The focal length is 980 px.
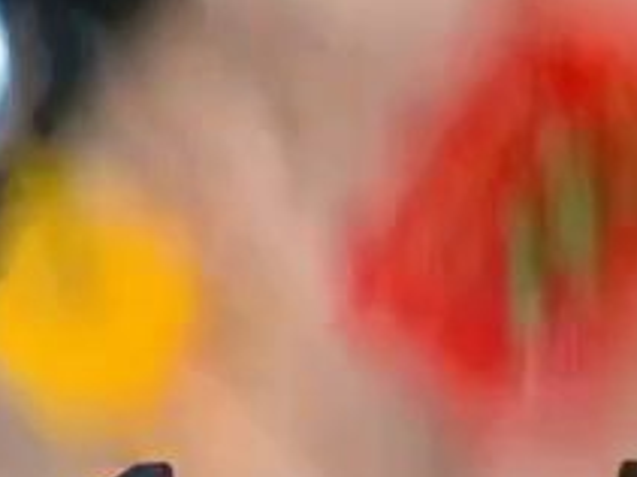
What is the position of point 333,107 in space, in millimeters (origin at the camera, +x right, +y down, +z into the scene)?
(8, -71, 546)

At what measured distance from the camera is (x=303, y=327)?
498 millimetres

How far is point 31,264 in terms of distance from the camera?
2.053 ft

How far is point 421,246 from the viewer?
1.395 feet

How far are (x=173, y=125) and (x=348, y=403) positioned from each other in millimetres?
270

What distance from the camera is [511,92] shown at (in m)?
0.415

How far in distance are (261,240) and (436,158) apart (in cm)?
16.0

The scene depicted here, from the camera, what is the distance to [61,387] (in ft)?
1.780

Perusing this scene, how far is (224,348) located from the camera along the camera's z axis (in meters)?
0.533

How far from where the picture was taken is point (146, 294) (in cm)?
55.7

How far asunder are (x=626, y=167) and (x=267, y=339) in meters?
0.209

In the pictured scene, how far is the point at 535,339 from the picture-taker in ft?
1.294

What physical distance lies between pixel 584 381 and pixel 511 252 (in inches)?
2.69

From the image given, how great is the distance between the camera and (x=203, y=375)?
1.761 feet

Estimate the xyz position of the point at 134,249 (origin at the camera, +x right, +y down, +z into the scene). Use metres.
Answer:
(-0.110, 0.008, 0.583)

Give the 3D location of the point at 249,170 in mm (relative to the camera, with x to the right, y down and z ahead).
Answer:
(-41, -38, 577)

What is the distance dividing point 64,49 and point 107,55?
0.152 ft
